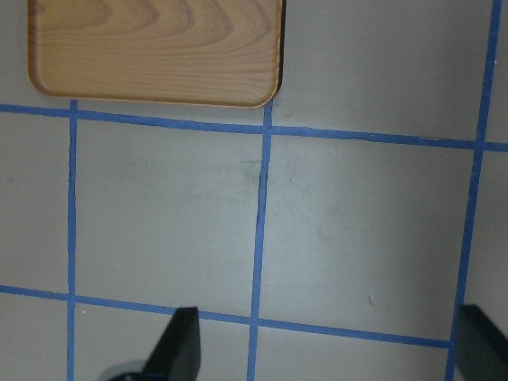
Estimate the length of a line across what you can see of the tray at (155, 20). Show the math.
Physical size: about 31.1 cm
Opposite edges: (27, 27), (283, 27)
Size in pixels = 283 - 27 = 256 px
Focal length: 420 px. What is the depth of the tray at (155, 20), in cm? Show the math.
Distance = focal length * physical size / size in pixels = 420 * 31.1 / 256 = 51.0 cm
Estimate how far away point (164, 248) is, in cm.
52.0
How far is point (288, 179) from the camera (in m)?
0.494
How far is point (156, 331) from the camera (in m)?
0.534
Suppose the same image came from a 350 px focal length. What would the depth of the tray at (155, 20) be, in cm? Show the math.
Distance = focal length * physical size / size in pixels = 350 * 31.1 / 256 = 42.5 cm
